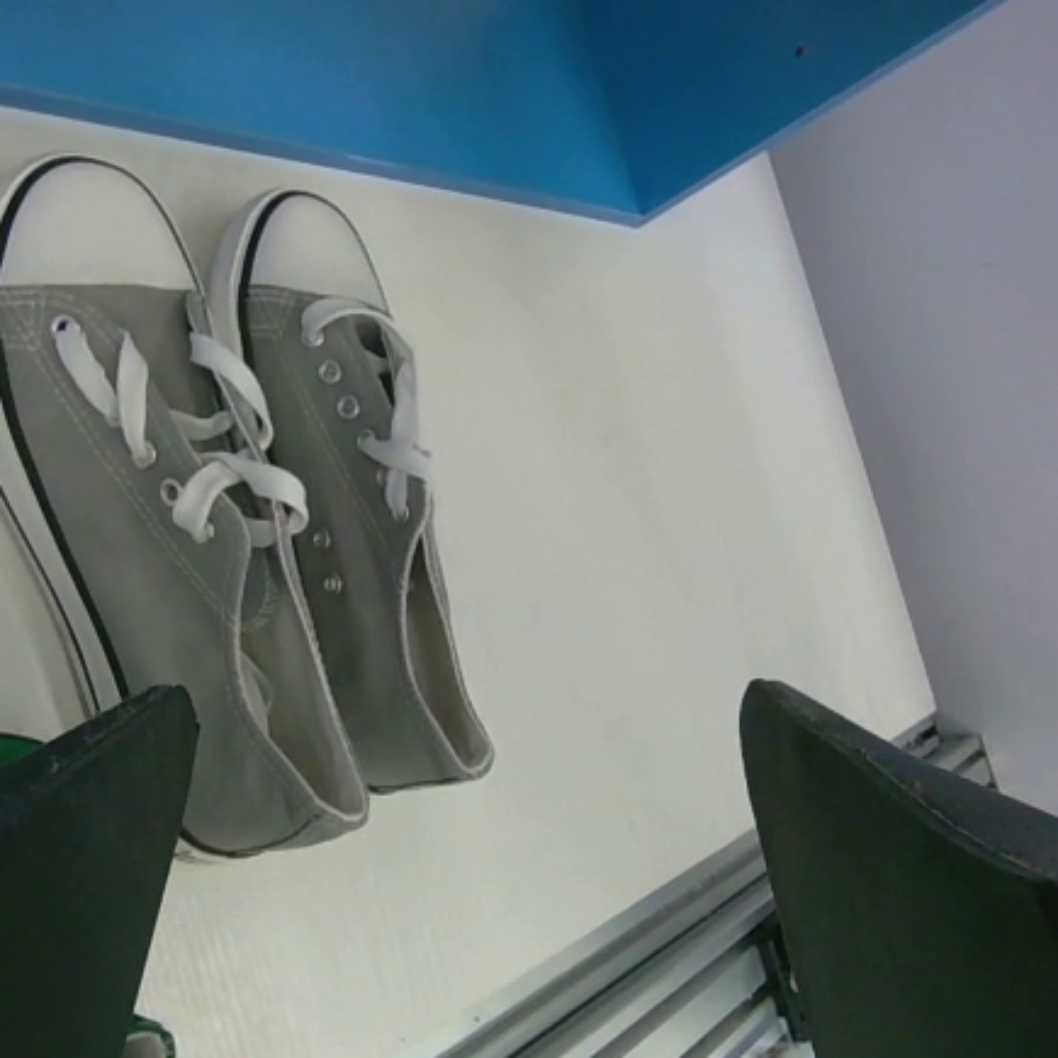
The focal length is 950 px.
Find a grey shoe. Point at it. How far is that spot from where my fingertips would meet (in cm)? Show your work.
Where the fingertips would meet: at (463, 707), depth ≈ 14.9 cm
Grey shoe: at (156, 524), depth ≈ 30.0 cm
Forward = object depth - fingertip depth = 30.0 - 14.9 = 15.1 cm
Right of the fingertips ≈ -9.6 cm
Down from the fingertips ≈ -3.8 cm
Total distance = √(forward² + right² + down²) = √(15.1² + (-9.6)² + (-3.8)²) = 18.3 cm
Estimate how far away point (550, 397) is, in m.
0.536
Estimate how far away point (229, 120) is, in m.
0.409
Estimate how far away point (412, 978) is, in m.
0.386
